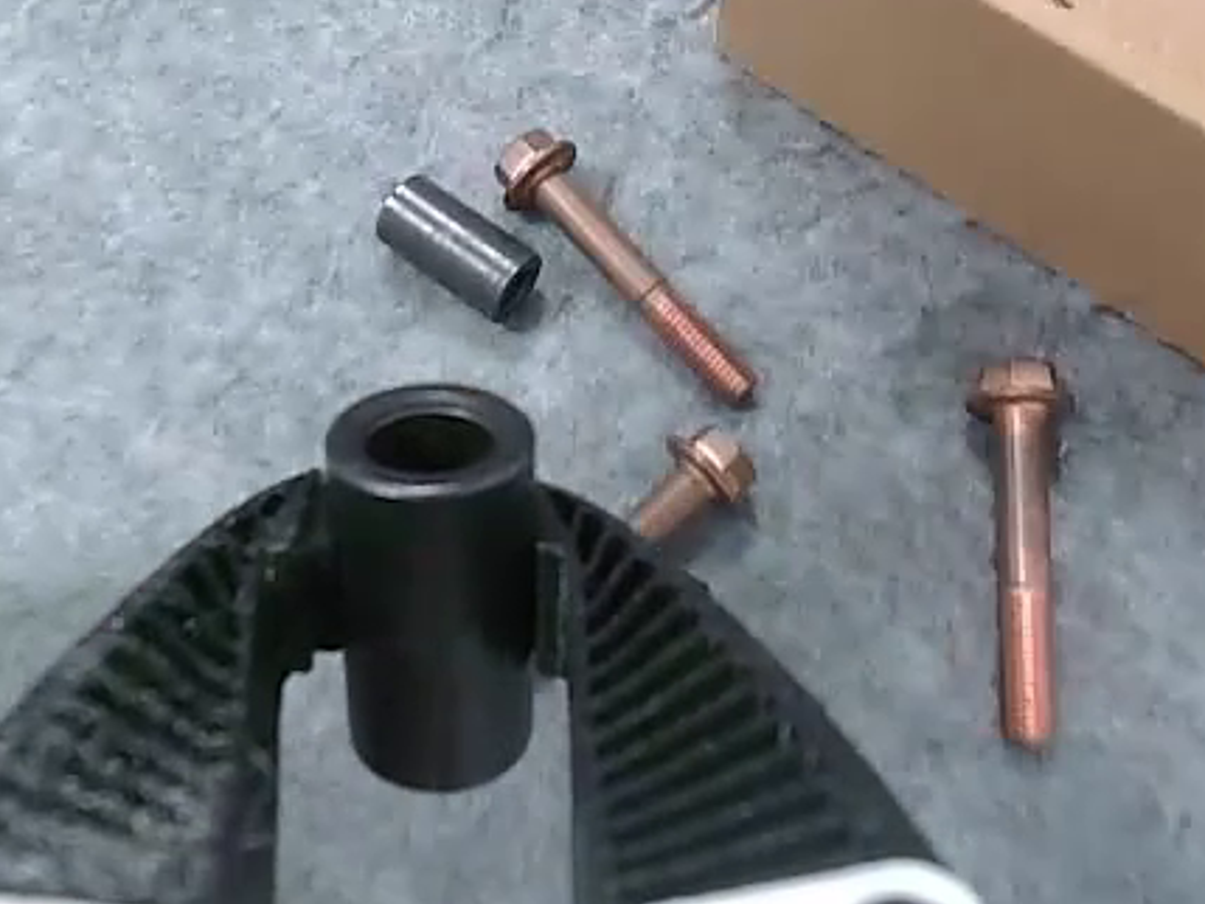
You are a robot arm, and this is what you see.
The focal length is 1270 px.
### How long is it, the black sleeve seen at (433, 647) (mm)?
around 43 millimetres

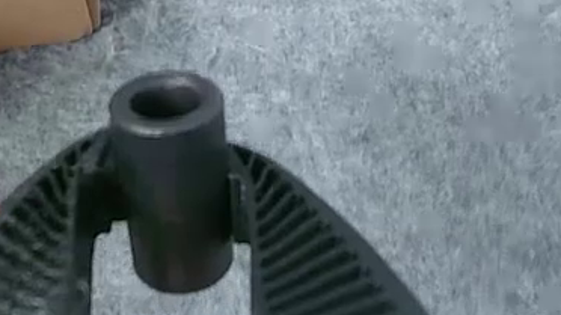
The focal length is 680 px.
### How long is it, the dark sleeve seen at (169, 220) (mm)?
around 43 millimetres

